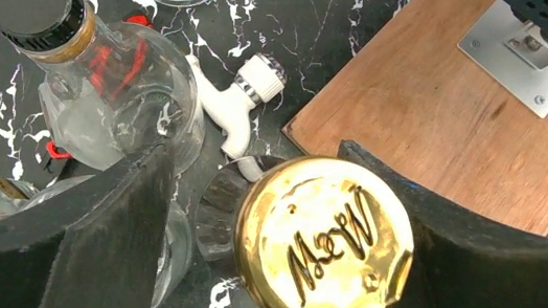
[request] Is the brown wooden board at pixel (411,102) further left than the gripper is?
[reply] No.
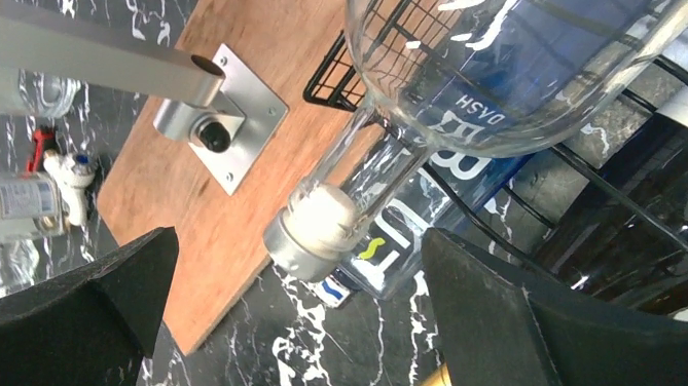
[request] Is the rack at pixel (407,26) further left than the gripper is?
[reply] No.
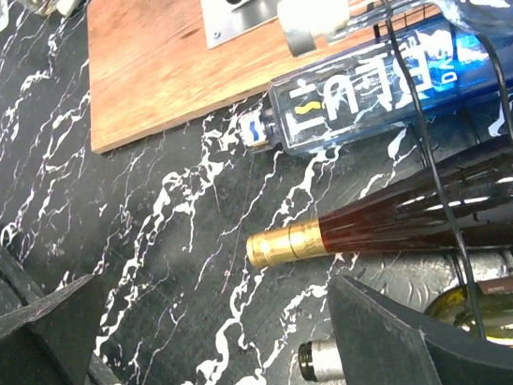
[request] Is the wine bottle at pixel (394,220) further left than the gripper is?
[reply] No.
